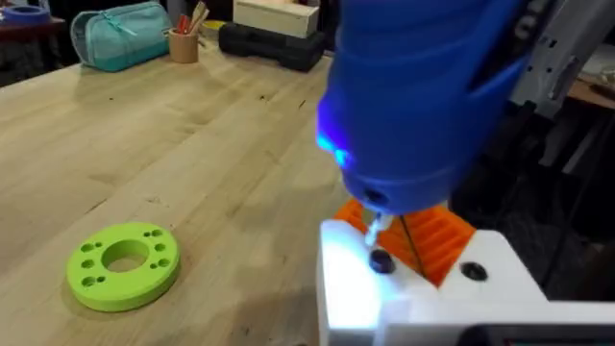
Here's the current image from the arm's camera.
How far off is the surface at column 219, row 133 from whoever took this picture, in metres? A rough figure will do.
Roughly 0.54 metres.
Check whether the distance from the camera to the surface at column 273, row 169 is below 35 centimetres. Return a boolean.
false
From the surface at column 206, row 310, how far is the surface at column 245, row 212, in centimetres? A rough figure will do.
Looks like 13 centimetres.
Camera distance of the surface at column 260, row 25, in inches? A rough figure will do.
About 33 inches from the camera.
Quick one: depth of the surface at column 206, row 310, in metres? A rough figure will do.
The surface at column 206, row 310 sits about 0.30 metres away.
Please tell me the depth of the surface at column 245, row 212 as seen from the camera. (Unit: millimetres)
Around 406 millimetres.
